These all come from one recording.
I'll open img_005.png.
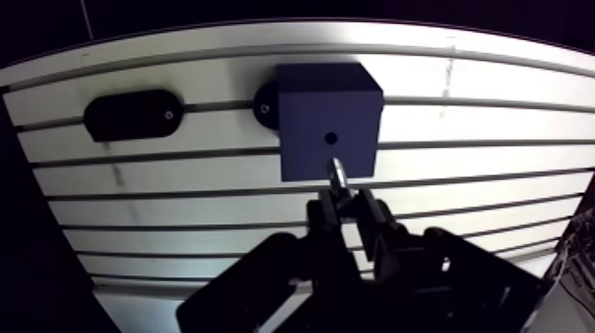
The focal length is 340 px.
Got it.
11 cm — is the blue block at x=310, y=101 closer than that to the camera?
No.
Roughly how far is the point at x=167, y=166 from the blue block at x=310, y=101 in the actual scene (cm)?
Approximately 18.1 cm.
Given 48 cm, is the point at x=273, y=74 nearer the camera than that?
Yes.
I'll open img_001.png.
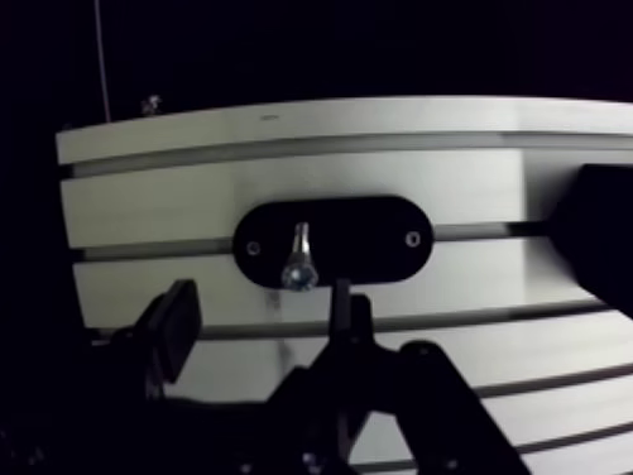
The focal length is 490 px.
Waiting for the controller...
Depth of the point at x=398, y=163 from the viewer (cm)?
Approximately 25.0 cm.
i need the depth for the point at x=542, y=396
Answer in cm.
Approximately 27.2 cm.
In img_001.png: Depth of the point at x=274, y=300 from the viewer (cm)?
Approximately 26.5 cm.
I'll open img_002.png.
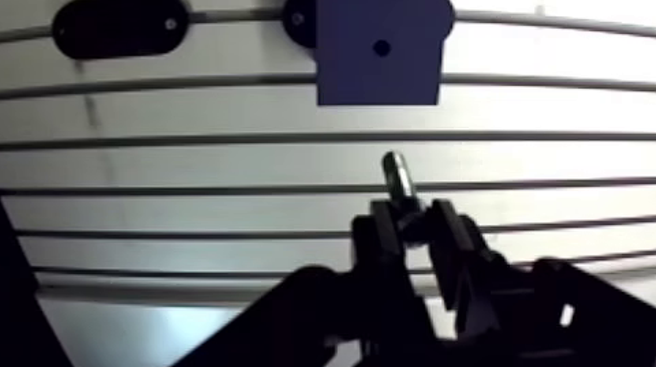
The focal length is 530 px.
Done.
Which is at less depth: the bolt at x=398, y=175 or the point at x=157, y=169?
The bolt at x=398, y=175.
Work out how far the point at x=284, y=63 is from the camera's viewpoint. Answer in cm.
Approximately 37.0 cm.
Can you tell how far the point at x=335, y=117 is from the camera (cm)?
Approximately 39.8 cm.
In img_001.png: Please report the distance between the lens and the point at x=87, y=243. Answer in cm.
Approximately 26.4 cm.
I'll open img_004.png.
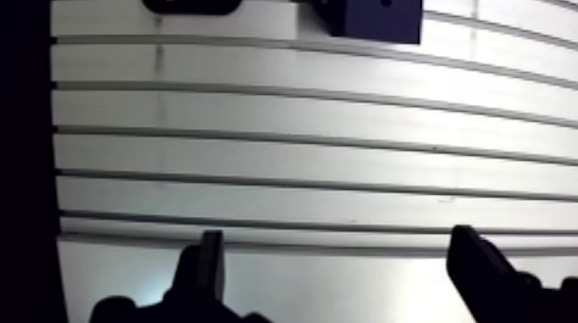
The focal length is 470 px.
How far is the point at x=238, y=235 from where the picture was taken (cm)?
Approximately 52.8 cm.
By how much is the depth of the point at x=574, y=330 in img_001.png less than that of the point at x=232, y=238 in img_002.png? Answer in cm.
20.2 cm.
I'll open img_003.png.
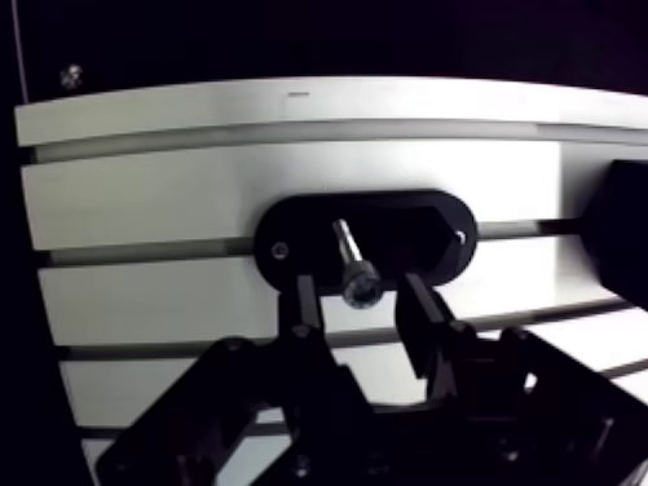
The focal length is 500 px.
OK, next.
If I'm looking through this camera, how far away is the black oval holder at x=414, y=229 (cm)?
Approximately 22.1 cm.
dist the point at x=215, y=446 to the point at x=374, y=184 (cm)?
Approximately 14.6 cm.
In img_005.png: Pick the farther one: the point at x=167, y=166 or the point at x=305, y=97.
The point at x=167, y=166.
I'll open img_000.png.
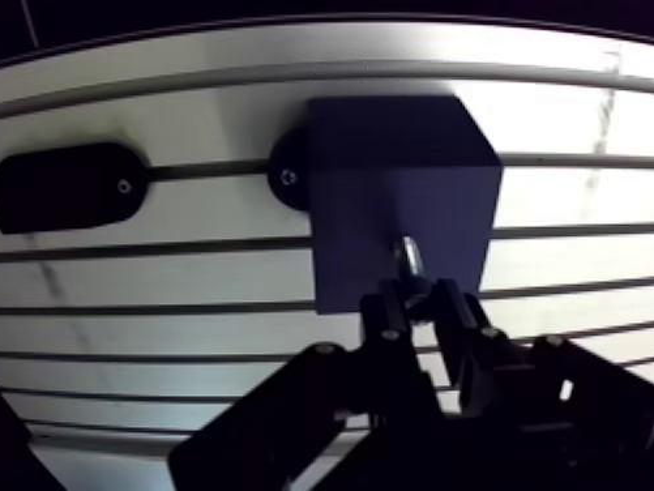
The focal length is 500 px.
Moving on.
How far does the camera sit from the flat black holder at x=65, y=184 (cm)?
Approximately 24.3 cm.
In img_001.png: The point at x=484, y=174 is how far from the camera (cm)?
Approximately 24.9 cm.
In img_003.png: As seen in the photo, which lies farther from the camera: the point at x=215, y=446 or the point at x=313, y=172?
The point at x=313, y=172.
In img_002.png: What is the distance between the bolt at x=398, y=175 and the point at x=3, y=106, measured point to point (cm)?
Approximately 35.3 cm.
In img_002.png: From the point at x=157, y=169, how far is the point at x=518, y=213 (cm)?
Approximately 32.1 cm.
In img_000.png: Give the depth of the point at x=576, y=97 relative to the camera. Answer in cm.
Approximately 23.6 cm.
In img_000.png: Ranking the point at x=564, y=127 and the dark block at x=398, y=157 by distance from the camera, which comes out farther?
The point at x=564, y=127.
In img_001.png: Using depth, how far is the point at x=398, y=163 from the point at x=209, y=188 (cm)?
Approximately 10.2 cm.
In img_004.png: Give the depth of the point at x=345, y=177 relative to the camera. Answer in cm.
Approximately 52.2 cm.
